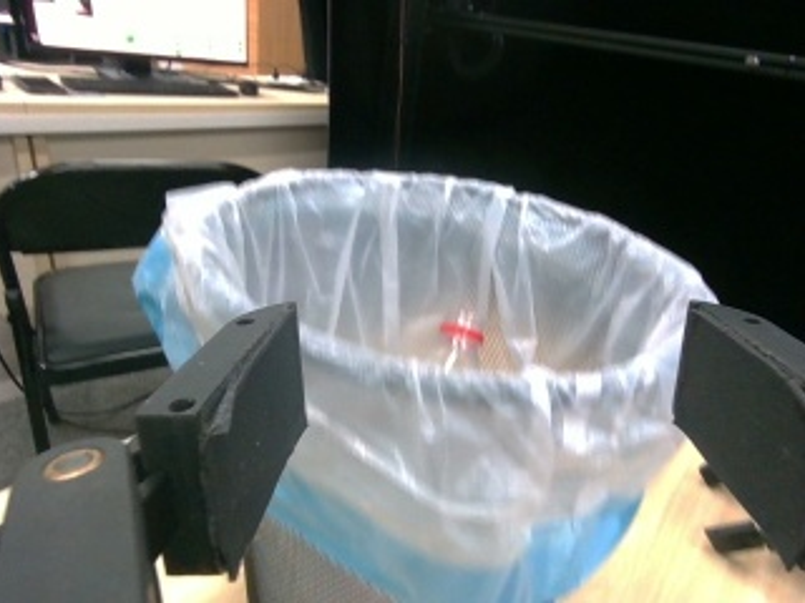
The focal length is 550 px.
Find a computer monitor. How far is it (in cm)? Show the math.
Position in the image: (139, 31)
Edge pixels: (26, 37), (245, 37)
Apparent size = 245 - 26 = 219 px
Physical size ≈ 60.3 cm
Depth = focal length × physical size / apparent size = 550 × 60.3 / 219 = 151.4 cm
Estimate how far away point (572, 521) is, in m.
0.202
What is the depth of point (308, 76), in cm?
218.9
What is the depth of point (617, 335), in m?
0.307
